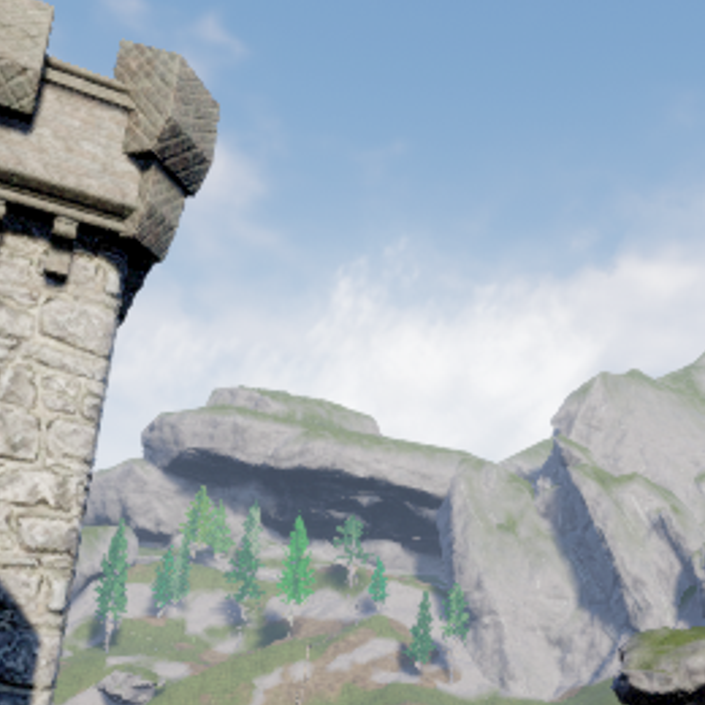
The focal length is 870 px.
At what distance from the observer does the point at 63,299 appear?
13919 mm

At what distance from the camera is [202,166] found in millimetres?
15464

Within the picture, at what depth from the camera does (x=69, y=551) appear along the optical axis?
12.8 metres

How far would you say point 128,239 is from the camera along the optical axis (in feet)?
46.9

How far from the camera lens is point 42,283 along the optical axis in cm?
1387

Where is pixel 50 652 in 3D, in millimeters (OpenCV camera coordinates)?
(-4202, 4286, 12280)

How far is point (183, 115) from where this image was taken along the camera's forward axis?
585 inches

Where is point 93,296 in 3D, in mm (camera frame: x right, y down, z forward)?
(-3955, -763, 14125)

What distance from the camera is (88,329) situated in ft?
45.7

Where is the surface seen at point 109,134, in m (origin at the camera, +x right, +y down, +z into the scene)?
(-3.75, -3.34, 14.58)

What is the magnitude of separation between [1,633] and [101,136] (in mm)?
7659

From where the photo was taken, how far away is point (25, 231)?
46.0 feet

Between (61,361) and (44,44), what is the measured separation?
4749mm

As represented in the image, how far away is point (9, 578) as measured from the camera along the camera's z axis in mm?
12315
